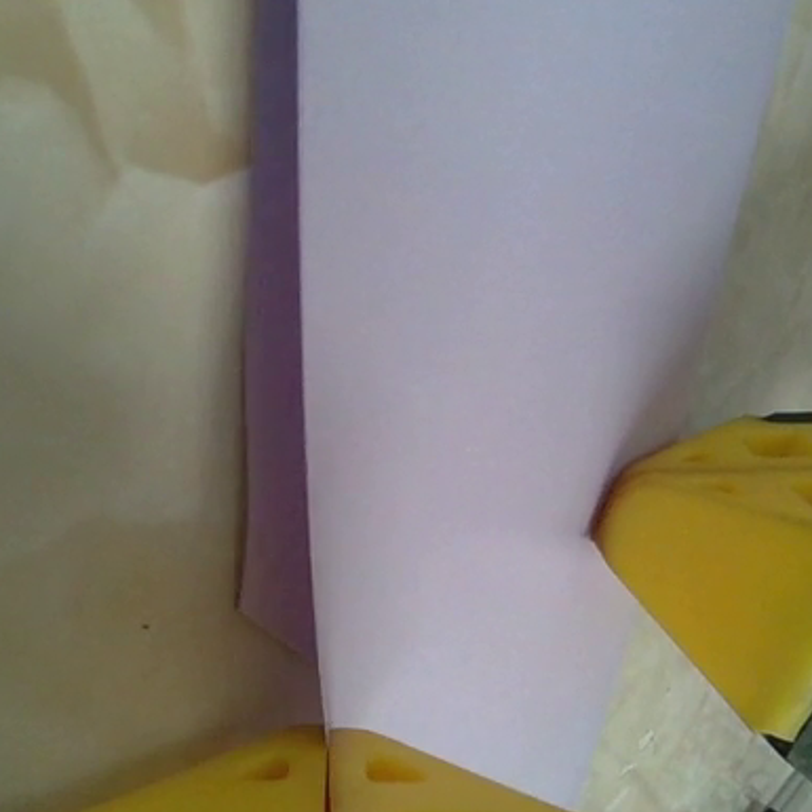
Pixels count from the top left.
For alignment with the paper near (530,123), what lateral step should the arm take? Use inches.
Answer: right 1 in
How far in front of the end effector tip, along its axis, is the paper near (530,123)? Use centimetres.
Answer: 3 cm
